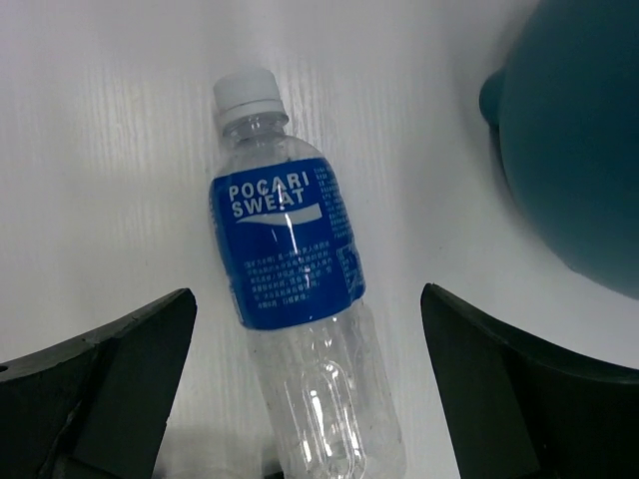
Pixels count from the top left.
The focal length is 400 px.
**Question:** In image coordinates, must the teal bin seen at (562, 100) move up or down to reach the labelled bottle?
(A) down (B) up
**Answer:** A

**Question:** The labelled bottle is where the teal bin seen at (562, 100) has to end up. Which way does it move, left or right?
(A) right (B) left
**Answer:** B

